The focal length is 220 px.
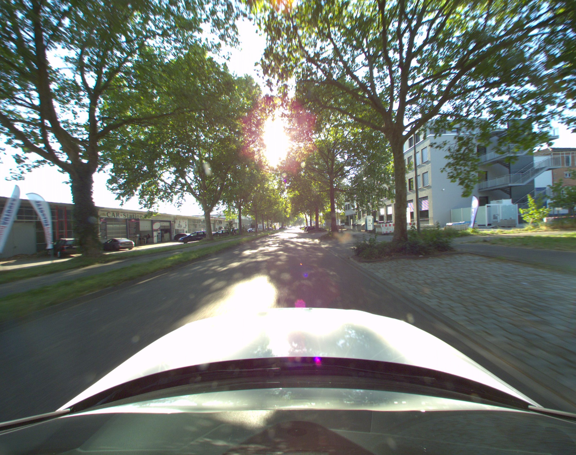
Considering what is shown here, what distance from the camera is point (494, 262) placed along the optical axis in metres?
6.81

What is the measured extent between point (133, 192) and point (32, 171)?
255 inches

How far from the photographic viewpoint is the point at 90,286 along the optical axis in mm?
5713

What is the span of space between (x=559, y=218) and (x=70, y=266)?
29508 mm

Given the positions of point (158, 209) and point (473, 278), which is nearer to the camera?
point (473, 278)

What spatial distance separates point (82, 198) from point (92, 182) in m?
1.01

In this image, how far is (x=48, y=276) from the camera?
7.00 m

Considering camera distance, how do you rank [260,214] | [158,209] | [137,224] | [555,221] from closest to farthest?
1. [555,221]
2. [158,209]
3. [137,224]
4. [260,214]

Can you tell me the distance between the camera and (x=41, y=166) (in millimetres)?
12392

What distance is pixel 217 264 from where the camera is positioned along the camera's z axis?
9.74 metres

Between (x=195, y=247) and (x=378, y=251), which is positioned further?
(x=195, y=247)

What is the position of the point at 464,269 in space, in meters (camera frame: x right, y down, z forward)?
(4.94, 1.23, 6.17)

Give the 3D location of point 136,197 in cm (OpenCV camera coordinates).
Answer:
(-1895, -343, 2631)

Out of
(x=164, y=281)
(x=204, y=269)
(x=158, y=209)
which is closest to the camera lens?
(x=164, y=281)

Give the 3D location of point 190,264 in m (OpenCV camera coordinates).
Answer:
(-4.65, 1.75, 9.90)

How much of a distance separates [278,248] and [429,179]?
2423 cm

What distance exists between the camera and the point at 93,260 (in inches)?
378

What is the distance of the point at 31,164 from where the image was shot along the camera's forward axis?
12.2m

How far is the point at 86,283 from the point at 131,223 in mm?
32178

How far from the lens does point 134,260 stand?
33.3ft

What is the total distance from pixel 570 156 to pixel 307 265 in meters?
62.5

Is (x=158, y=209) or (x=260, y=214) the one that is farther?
(x=260, y=214)

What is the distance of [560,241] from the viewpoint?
8.97 metres
